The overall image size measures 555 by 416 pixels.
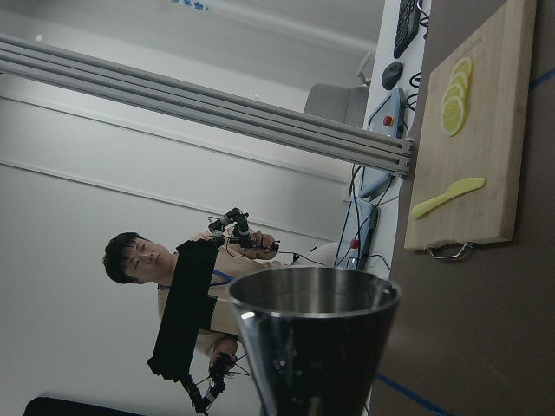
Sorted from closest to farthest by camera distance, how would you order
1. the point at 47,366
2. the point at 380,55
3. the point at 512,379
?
1. the point at 512,379
2. the point at 380,55
3. the point at 47,366

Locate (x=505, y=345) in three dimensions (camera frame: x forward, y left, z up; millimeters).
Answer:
(419, -237, -141)

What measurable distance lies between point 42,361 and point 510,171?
2.66 meters

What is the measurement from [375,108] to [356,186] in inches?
11.64

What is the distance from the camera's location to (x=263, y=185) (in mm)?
2750

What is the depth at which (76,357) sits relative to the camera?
2365 mm

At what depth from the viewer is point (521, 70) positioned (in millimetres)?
478

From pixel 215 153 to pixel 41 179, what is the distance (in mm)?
1106

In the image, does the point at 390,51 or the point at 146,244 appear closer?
the point at 390,51

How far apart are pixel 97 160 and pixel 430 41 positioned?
2.33m

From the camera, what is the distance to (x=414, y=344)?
0.60 metres

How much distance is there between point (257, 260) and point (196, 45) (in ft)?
5.90

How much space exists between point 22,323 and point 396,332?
2.46 metres

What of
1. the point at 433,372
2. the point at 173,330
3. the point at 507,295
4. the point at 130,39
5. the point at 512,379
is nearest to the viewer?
the point at 512,379

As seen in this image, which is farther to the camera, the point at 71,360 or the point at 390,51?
the point at 71,360

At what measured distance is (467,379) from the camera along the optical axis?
0.47 metres

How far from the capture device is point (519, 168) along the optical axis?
1.500 feet

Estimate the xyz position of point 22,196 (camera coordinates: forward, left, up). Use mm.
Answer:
(2516, 1600, 88)

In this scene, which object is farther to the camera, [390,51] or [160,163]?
[160,163]

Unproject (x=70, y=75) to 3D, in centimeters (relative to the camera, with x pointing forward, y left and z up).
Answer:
(69.3, 35.7, 23.2)

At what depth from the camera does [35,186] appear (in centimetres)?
253.3

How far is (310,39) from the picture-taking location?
105.08 inches

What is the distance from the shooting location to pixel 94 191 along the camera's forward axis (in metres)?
2.57
